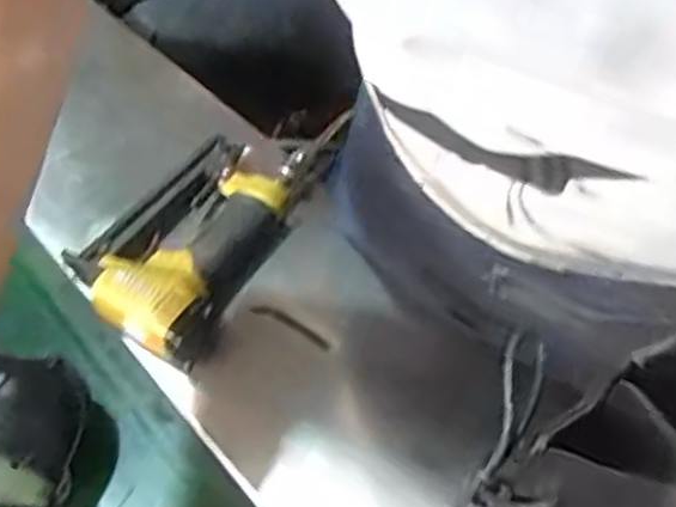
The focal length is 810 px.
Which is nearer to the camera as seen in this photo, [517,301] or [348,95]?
[517,301]

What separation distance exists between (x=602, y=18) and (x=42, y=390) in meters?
0.44

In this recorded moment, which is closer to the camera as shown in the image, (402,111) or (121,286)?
(402,111)

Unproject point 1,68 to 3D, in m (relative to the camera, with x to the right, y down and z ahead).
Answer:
(-0.158, -0.086, 0.363)

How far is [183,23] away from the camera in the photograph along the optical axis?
905 mm

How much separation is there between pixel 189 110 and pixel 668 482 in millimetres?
704

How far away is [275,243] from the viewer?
26.50 inches

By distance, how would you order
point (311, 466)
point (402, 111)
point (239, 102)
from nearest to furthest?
1. point (402, 111)
2. point (311, 466)
3. point (239, 102)

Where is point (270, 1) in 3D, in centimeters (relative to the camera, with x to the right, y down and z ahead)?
(-8.3, -31.1, 97.8)

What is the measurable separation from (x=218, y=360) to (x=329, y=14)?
56.3 cm

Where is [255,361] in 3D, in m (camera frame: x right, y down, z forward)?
(-0.065, 0.083, 0.633)

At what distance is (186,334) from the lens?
57.6 cm

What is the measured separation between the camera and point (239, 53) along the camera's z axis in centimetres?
95.6

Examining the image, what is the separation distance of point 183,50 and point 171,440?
1.550 feet

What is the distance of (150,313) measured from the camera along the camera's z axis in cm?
58.2

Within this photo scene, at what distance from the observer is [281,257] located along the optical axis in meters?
0.67

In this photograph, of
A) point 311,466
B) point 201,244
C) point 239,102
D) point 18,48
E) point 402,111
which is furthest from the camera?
point 239,102

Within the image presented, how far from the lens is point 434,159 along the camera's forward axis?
43.5 cm

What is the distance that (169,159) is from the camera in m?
0.81

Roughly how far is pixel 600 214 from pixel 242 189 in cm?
34.5

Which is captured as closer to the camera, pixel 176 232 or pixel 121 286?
pixel 121 286

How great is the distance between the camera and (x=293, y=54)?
1002mm
